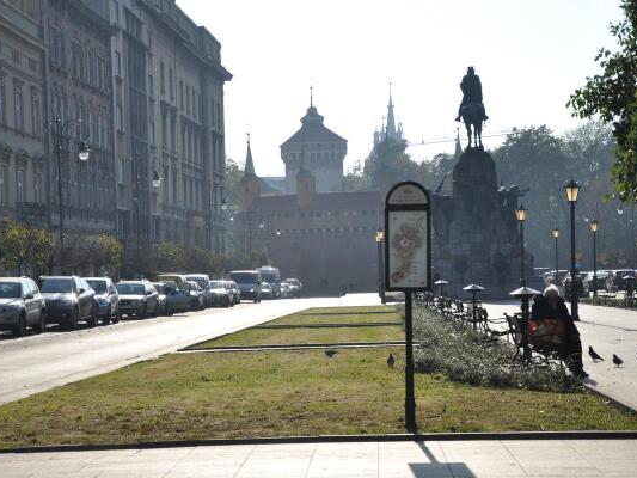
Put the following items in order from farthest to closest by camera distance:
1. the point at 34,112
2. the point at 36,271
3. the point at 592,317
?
the point at 34,112 > the point at 36,271 > the point at 592,317

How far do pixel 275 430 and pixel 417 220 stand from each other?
2704 mm

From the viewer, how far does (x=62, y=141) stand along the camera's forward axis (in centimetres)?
7129

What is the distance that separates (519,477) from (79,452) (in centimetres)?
420

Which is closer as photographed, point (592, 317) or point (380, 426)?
point (380, 426)

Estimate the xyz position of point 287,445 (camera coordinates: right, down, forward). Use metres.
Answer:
(-0.29, 1.90, 12.81)

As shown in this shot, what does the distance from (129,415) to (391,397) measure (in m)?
3.25

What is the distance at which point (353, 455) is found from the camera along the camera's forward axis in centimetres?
1206

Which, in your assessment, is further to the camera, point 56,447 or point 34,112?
point 34,112

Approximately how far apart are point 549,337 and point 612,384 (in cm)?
221

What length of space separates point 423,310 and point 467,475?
95.4 ft

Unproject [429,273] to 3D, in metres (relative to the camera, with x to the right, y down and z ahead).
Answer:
(1.16, 0.35, 14.50)

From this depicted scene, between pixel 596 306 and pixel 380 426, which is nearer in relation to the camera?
pixel 380 426

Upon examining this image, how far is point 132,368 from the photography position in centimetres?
2354

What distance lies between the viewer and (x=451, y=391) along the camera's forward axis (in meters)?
17.4

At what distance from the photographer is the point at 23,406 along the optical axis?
54.5 ft

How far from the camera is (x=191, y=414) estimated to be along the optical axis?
15241mm

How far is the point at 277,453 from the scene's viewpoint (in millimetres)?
12264

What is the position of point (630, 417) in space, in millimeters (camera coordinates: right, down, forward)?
(3229, 1850, 14427)

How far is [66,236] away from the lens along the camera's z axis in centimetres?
6542

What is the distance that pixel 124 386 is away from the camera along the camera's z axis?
64.0 feet

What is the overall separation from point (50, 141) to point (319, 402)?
182 feet

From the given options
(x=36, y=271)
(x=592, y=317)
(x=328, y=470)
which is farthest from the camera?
(x=36, y=271)
